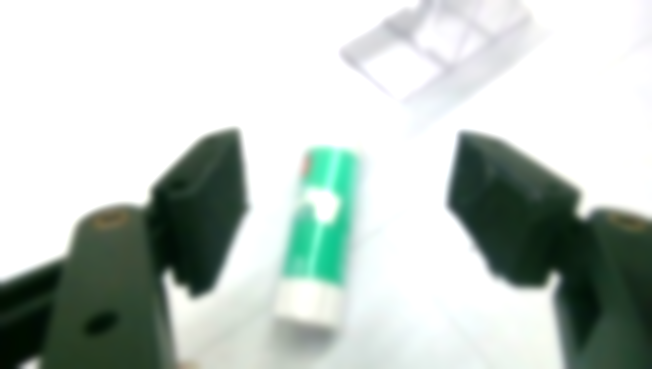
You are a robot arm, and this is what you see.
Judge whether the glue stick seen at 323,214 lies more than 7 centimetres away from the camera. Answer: yep
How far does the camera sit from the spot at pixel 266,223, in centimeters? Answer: 15.3
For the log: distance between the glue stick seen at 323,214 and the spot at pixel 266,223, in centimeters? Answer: 3.7
